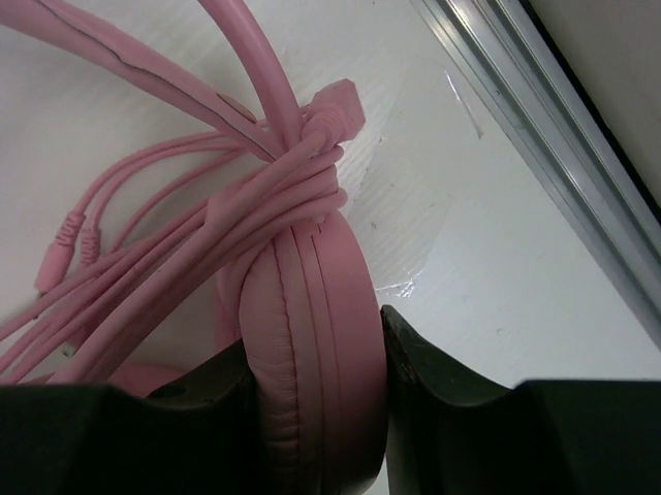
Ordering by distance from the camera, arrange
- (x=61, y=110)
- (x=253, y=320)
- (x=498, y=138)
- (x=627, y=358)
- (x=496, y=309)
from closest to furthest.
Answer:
(x=253, y=320)
(x=61, y=110)
(x=498, y=138)
(x=496, y=309)
(x=627, y=358)

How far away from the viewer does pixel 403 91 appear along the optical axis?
0.177 metres

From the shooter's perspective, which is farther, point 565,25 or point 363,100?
point 565,25

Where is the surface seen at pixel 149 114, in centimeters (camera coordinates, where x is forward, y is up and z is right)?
(16.1, 5.4, -7.4)

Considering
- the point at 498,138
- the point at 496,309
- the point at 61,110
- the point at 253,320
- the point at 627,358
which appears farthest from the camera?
the point at 627,358

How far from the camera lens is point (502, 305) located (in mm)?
208

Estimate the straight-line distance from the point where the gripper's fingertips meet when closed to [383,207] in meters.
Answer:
0.062

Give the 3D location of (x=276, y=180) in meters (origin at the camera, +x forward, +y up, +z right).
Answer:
(0.100, 0.017, -0.015)

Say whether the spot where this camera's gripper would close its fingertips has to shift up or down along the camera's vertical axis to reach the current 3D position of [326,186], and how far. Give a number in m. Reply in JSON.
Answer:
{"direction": "up", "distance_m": 0.040}

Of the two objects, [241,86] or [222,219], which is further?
[241,86]

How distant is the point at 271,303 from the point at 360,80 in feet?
0.392

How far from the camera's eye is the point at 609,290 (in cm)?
21.9

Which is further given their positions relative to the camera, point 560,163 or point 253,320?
point 560,163

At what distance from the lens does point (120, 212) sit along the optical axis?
161mm

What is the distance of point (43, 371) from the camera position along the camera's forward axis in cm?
16.0

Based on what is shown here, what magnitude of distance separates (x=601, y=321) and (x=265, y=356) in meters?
0.207

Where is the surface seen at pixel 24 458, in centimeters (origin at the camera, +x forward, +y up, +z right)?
(3.0, -1.6, -2.3)

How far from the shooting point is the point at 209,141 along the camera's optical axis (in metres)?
0.159

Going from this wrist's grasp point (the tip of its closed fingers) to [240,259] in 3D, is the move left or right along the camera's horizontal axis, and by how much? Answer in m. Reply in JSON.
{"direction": "left", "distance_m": 0.021}

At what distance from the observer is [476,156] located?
0.615 feet

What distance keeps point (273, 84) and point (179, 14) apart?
85 millimetres

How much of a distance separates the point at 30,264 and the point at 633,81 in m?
0.301

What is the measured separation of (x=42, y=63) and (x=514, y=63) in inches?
7.80

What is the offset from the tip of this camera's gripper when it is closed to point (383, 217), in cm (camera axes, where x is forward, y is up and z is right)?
(3.9, 3.9, 2.4)

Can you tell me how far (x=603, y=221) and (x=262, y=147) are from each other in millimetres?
193

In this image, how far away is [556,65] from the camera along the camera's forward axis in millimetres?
199

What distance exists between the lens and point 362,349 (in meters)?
0.096
